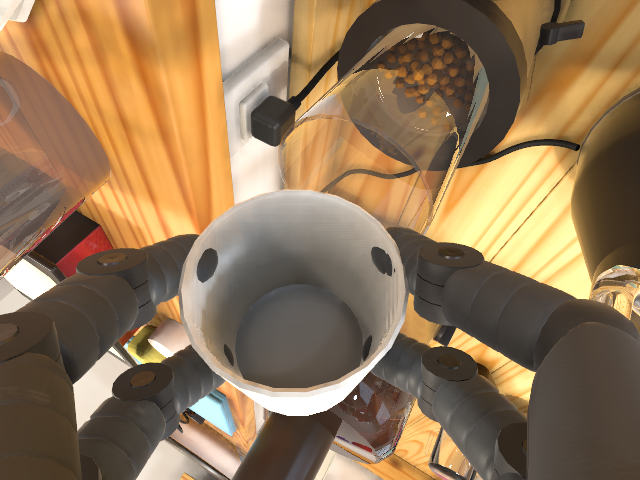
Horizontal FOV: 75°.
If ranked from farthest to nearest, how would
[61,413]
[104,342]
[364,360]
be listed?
[364,360] → [104,342] → [61,413]

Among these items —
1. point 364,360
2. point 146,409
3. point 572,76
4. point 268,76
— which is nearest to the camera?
point 146,409

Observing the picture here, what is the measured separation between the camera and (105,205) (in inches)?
13.12

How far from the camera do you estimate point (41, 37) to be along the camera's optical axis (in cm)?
20.7

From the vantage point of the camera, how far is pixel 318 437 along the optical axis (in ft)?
1.596

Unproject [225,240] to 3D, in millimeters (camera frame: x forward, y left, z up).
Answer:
(125, 28, 0)

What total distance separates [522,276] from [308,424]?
449 millimetres

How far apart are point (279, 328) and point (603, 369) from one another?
4.44 inches

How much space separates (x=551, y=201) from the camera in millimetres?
443

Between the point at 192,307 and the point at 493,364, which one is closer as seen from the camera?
the point at 192,307

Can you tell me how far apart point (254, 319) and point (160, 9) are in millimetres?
125

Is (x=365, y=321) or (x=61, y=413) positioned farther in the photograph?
(x=365, y=321)

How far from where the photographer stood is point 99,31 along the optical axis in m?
0.181

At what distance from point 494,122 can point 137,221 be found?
26.1 cm

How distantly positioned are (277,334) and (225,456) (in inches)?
46.66

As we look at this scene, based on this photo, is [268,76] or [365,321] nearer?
[365,321]

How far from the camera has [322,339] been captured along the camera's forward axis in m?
0.156

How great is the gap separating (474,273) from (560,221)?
0.426 metres

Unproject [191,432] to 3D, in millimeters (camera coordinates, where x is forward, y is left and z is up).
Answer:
(1159, 356, -533)

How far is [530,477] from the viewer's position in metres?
0.054

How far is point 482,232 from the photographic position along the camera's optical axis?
52.4 centimetres

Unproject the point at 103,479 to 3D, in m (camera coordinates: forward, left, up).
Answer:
(0.091, 0.047, -0.052)

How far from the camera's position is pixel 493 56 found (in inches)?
8.62
